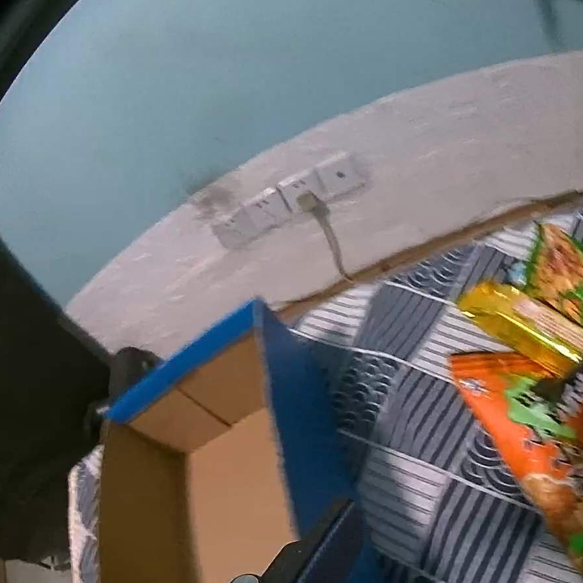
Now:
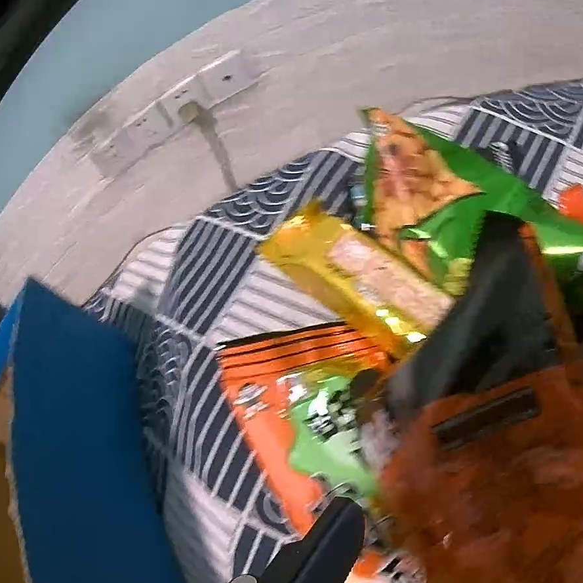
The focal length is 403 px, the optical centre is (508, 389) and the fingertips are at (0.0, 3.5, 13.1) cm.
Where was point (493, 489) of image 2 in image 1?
out of view
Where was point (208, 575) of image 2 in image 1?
[405, 523]
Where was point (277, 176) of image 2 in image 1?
[447, 259]
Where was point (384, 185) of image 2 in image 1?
[553, 268]
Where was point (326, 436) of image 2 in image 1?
[530, 406]
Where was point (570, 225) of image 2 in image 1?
out of view
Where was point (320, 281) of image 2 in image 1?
[507, 324]
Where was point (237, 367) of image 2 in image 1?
[462, 369]
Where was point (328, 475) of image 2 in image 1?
[533, 424]
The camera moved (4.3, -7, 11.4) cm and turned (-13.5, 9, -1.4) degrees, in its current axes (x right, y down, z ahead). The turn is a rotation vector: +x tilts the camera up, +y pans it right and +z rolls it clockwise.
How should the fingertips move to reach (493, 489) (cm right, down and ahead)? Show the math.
Same point in image 1: out of view, so can't triangulate
Estimated depth: about 10.3 cm
Right of the camera = (x - centre x) * depth / focal length = (493 - 508) * 10.3 / 403 = -0.4 cm
Down from the camera = (y - centre y) * depth / focal length = (489 - 389) * 10.3 / 403 = 2.6 cm
From the fingertips = (right, down, depth) - fingertips = (-0.4, 2.6, 10.3) - (0.0, 3.5, 13.1) = (-0.4, -0.9, -2.8) cm
Between the fingers? maybe
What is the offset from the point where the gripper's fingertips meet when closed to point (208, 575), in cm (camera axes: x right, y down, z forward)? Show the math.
Same point in image 1: (405, 523)
Lens distortion: too large to triangulate
Estimated depth: about 15.5 cm
Right of the camera: about -16.3 cm
Down from the camera: about 10.0 cm
From the fingertips = (right, down, depth) - fingertips = (-16.3, 10.0, 15.5) - (0.0, 3.5, 13.1) = (-16.3, 6.5, 2.4) cm
Between the fingers? no
